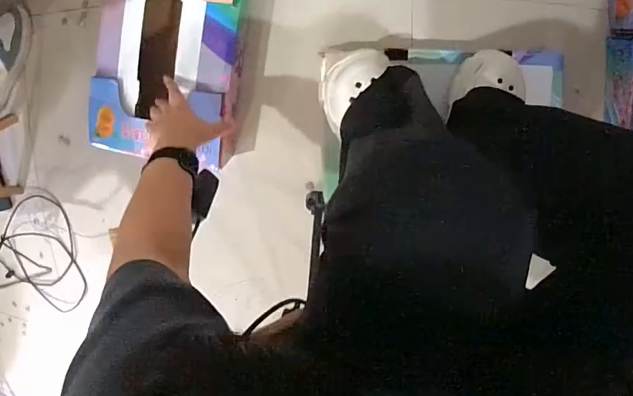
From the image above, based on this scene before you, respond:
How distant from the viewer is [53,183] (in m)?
0.841

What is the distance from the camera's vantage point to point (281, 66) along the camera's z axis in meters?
0.734

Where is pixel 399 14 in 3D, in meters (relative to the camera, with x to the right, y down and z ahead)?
(0.144, -0.310, 0.692)

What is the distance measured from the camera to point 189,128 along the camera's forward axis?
1.846 ft

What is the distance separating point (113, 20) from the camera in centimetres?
62.7

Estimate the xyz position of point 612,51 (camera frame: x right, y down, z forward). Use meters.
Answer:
(0.572, -0.257, 0.668)

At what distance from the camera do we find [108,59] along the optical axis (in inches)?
25.63

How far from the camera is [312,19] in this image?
27.56 inches

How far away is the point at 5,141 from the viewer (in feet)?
2.696

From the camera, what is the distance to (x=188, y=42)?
631 millimetres

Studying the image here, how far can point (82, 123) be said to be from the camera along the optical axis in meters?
0.790
